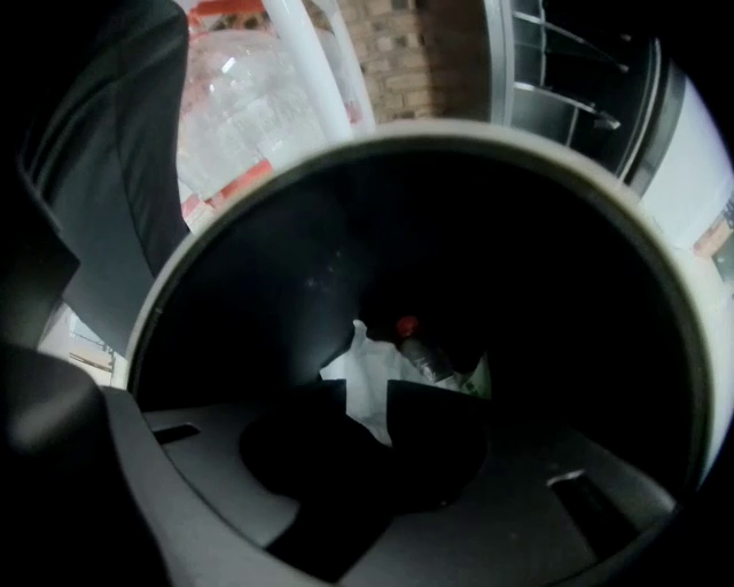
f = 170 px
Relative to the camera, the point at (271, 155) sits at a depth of 156 mm.
